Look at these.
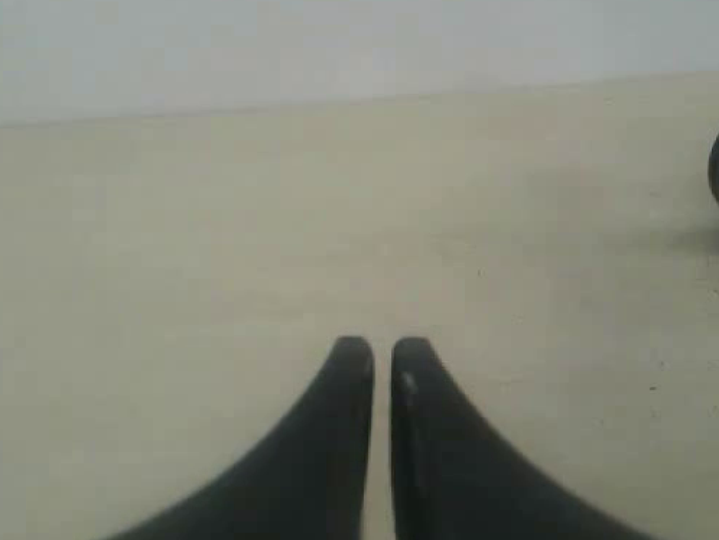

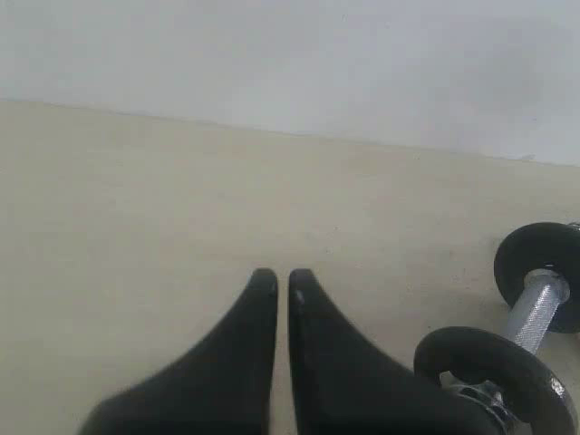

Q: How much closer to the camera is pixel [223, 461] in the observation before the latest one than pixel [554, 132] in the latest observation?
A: 32.1 centimeters.
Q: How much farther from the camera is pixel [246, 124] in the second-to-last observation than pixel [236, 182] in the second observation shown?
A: 12.4 centimeters.
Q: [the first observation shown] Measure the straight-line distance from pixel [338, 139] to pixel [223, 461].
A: 34.1 centimeters.
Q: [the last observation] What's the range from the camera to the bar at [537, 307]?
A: 33.3 centimeters.
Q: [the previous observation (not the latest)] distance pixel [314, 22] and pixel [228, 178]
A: 17.2 centimeters.
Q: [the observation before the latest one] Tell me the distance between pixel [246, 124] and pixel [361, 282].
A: 28.3 centimeters.
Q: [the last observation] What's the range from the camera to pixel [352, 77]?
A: 64.1 centimeters.
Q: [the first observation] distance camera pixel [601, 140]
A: 55.7 centimeters.
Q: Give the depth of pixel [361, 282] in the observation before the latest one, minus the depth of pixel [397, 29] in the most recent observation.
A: -16.1 centimeters.
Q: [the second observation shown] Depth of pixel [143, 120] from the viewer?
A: 66.0 centimeters.
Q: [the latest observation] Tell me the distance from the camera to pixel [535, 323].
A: 32.2 centimeters.
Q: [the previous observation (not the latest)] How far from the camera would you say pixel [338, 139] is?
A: 61.2 centimeters.
